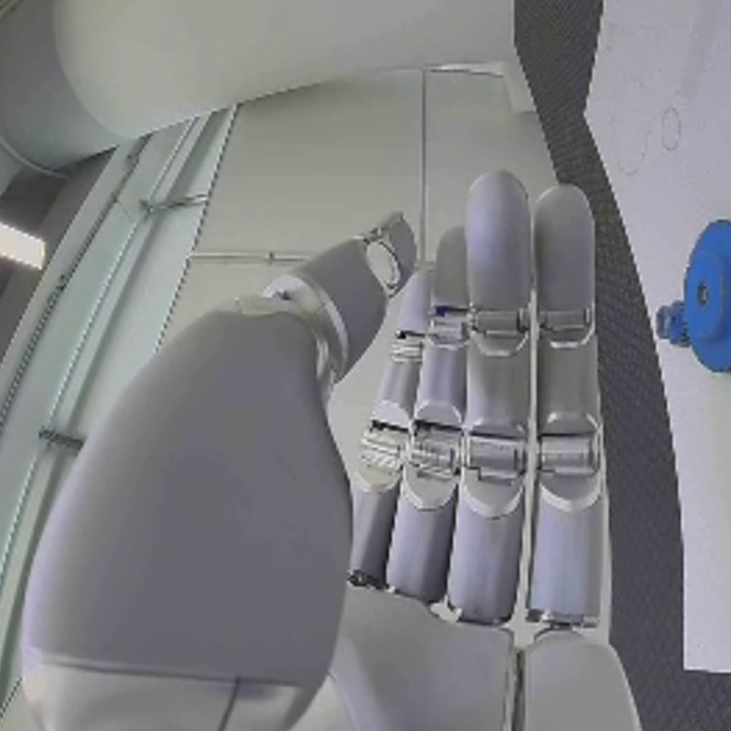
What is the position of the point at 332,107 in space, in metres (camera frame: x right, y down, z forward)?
(-0.135, -0.971, 1.619)

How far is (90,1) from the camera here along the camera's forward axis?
89.4 cm

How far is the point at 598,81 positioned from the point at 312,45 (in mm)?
1216

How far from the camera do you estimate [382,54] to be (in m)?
1.209

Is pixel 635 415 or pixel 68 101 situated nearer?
pixel 635 415

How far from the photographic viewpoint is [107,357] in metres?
1.343

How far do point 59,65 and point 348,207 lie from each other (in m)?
1.350

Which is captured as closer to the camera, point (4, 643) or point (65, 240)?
point (4, 643)

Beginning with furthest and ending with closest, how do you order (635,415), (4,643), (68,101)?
1. (68,101)
2. (4,643)
3. (635,415)

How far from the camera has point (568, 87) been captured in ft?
1.167

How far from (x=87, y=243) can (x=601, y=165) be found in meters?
1.910

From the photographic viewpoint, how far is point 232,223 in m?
1.396

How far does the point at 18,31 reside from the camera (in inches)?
34.75

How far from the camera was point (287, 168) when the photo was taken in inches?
58.24

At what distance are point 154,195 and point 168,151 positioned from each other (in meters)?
0.323

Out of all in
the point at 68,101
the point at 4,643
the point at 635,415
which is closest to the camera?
the point at 635,415

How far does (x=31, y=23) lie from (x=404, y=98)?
5.354 ft

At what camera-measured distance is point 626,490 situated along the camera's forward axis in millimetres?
284

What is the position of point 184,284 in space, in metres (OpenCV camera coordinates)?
(-0.676, -0.248, 1.307)

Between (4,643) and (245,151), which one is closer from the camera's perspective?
(4,643)

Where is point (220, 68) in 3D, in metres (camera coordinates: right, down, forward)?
(-0.536, -0.937, 1.232)

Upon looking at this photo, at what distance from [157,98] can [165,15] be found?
1.173ft

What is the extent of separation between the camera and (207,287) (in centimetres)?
128.1
